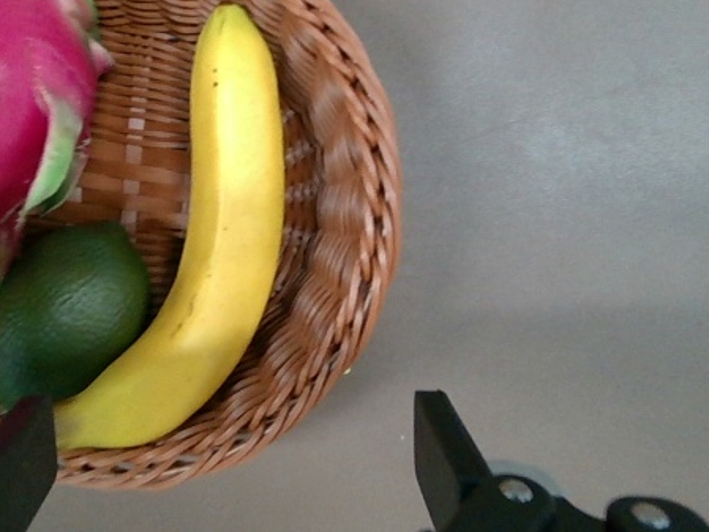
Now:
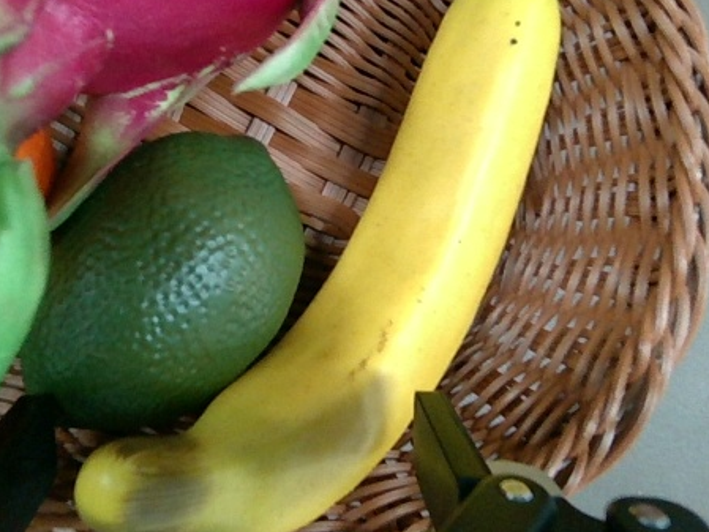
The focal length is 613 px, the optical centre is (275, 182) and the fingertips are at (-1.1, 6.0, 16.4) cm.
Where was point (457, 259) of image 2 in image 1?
[227, 240]
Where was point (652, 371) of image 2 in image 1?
[373, 266]
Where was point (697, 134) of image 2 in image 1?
[356, 100]
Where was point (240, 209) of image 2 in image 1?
[76, 276]
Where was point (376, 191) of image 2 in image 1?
[190, 207]
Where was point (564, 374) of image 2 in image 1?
[339, 280]
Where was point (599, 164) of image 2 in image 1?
[332, 130]
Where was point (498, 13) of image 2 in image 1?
[204, 66]
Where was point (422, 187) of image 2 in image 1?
[202, 198]
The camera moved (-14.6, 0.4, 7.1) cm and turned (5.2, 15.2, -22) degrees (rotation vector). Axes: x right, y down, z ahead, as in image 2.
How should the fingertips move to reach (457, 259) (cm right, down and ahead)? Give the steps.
Match in image 1: (227, 240)
Lens distortion: small
With the camera's turn undone = (227, 240) rotated by (-5.2, -15.2, 22) degrees = (27, 245)
Disparity in x = 27 - 457 = -430 px
Pixels from centre = 27 - 275 = -248 px
Depth = (focal length * move right - pixels from centre * move ahead) / disparity = (613 * (-14.6) - (-248) * 7.1) / (-430) = (-8949.8 - (-1760.8)) / (-430) = -7189 / (-430) = 16.7 cm
Right of the camera = (x - centre x) * depth / focal length = (457 - 275) * 16.7 / 613 = 5.0 cm
Down from the camera = (y - centre y) * depth / focal length = (259 - 182) * 16.7 / 613 = 2.1 cm
Offset = (right, down, depth) - fingertips = (5.0, 2.1, 16.7) - (-1.1, 6.0, 16.4) = (6.1, -3.9, 0.3) cm
Between the fingers? no
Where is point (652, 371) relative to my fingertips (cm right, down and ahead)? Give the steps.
Match in image 1: (373, 266)
Lens distortion: small
With the camera's turn undone = (373, 266) rotated by (-5.2, -15.2, 22) degrees = (163, 323)
Disparity in x = 163 - 652 = -489 px
Pixels from centre = 163 - 275 = -112 px
Depth = (focal length * move right - pixels from centre * move ahead) / disparity = (613 * (-14.6) - (-112) * 7.1) / (-489) = (-8949.8 - (-795.2)) / (-489) = -8154.6 / (-489) = 16.7 cm
Right of the camera = (x - centre x) * depth / focal length = (652 - 275) * 16.7 / 613 = 10.3 cm
Down from the camera = (y - centre y) * depth / focal length = (371 - 182) * 16.7 / 613 = 5.1 cm
Offset = (right, down, depth) - fingertips = (10.3, 5.1, 16.7) - (-1.1, 6.0, 16.4) = (11.4, -0.9, 0.3) cm
Between the fingers? no
